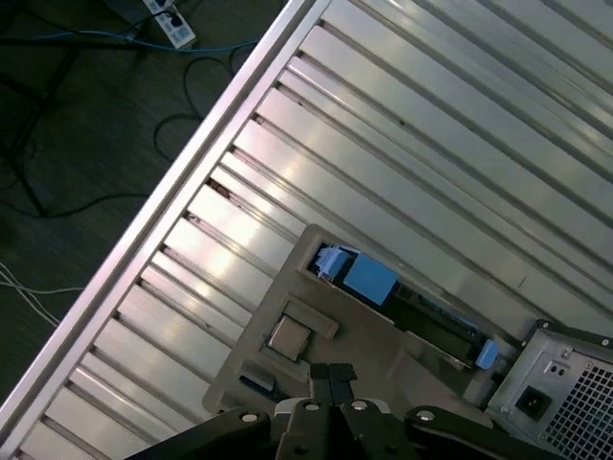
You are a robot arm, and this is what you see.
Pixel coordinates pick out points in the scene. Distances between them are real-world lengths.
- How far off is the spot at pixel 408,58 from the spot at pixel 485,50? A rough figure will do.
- 3 inches
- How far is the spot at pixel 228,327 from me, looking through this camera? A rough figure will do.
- 15 inches
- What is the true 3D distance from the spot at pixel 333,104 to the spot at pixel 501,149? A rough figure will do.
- 7 inches
